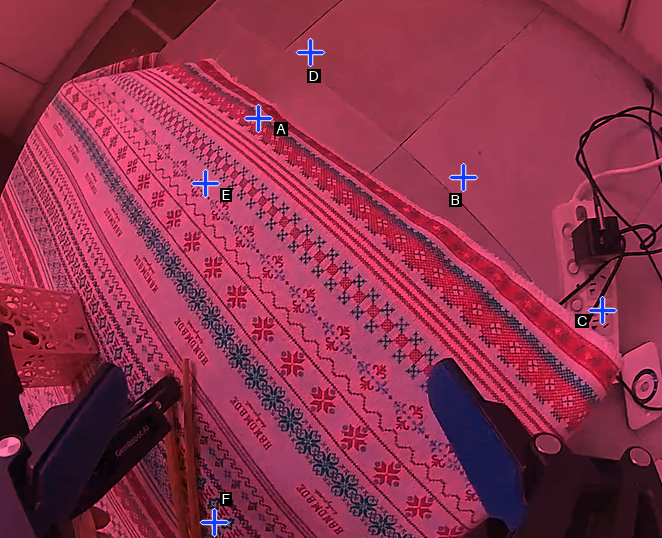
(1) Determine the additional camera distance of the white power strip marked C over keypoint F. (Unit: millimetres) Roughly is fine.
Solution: 127 millimetres.
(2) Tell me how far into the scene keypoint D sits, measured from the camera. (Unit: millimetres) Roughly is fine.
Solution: 571 millimetres.
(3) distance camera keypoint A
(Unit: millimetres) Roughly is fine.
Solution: 272 millimetres.
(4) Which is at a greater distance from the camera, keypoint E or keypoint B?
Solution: Keypoint B.
